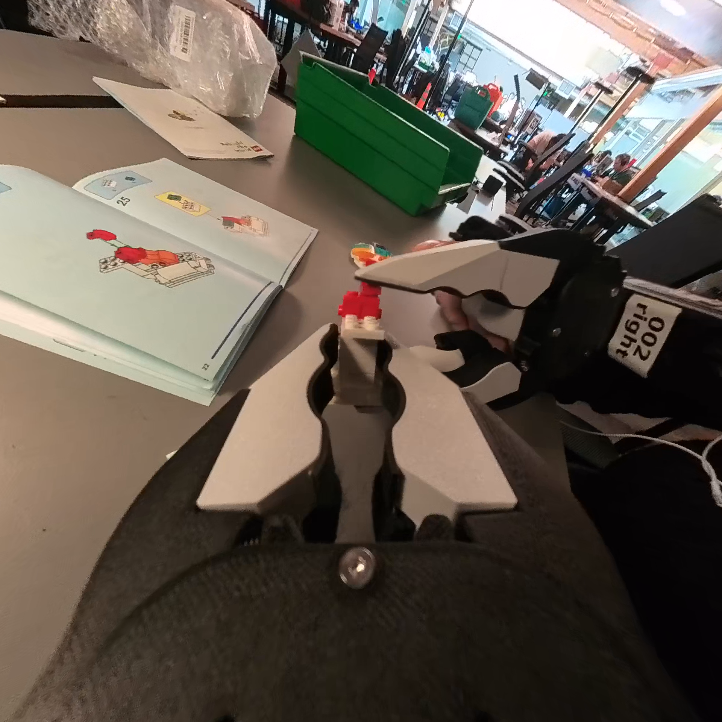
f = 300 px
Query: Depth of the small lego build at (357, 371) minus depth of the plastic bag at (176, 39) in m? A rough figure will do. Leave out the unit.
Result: -0.25
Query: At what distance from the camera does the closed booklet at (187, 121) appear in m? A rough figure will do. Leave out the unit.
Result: 0.39
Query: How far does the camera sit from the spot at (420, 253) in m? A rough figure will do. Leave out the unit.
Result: 0.13
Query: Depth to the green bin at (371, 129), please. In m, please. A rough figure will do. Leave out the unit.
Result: 0.45
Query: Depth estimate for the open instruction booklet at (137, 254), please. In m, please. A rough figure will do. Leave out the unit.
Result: 0.19
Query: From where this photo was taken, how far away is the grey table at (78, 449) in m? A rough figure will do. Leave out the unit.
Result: 0.14
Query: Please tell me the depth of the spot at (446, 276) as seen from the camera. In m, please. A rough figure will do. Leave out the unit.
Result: 0.13
